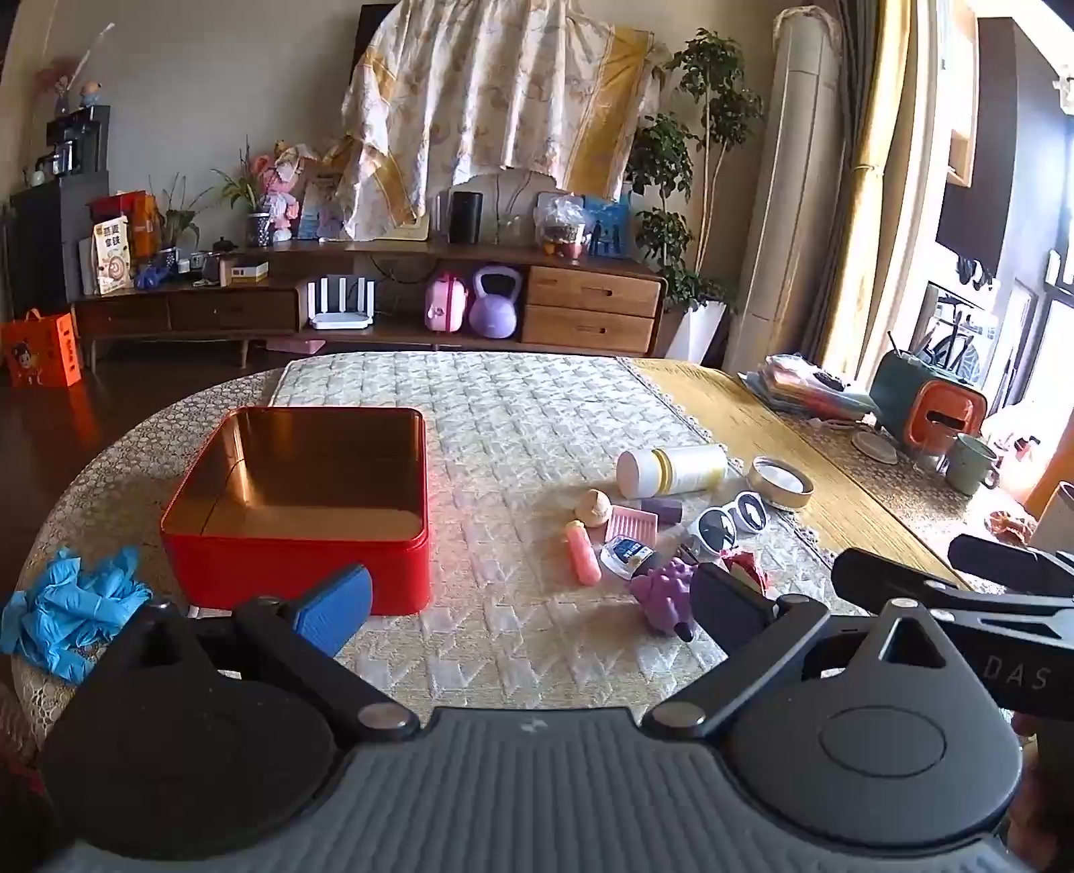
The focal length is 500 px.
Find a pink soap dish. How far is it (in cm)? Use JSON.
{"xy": [628, 522], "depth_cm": 43.0}
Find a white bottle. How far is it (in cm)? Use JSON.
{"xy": [650, 471], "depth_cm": 44.5}
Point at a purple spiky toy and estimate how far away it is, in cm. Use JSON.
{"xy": [662, 592], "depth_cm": 31.0}
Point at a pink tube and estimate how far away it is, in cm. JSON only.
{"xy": [579, 550], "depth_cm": 37.4}
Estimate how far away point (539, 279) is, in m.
1.73
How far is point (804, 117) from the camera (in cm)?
141.2
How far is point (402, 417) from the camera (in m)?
0.43
